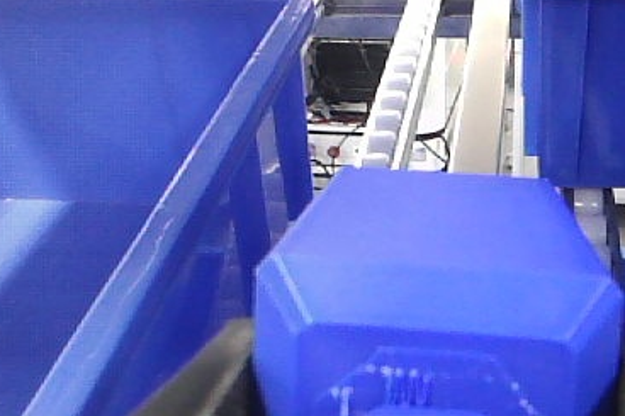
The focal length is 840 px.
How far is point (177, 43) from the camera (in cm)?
56.4
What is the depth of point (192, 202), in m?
0.36
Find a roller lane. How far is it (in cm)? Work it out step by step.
Location: (403, 82)
Endpoints: (385, 69), (426, 78)
Size in pixels = sqrt((426 - 385)**2 + (78 - 69)**2) = 42 px
Real size ~ 4.3 cm
Distance = focal length * real size / size in pixels = 840 * 4.3 / 42 = 86.0 cm
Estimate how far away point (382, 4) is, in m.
1.04
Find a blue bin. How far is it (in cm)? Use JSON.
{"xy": [80, 216], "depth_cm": 62.8}
